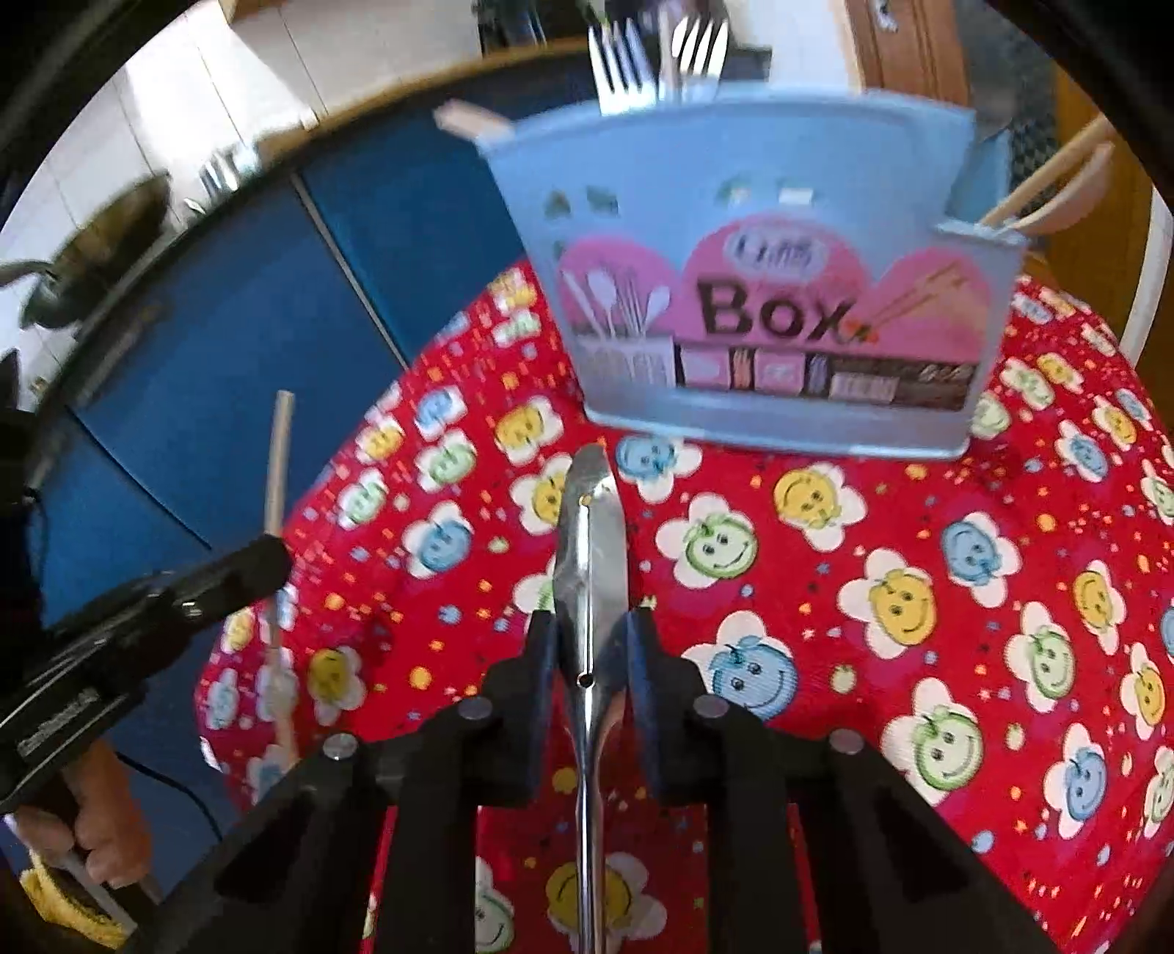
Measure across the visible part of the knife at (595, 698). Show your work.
Physical size ≈ 1.6 cm
Endpoints: (564, 700), (625, 697)
Size in the image = √((625 - 564)² + (700 - 697)²) = 61 px
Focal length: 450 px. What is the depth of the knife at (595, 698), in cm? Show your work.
Distance = focal length · physical size / size in the image = 450 · 1.6 / 61 = 11.8 cm
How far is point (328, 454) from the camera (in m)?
0.540
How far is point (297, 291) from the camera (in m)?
0.409
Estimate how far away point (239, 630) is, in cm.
21.0
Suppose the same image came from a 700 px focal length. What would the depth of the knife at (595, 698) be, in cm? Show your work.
Distance = focal length · physical size / size in the image = 700 · 1.6 / 61 = 18.4 cm
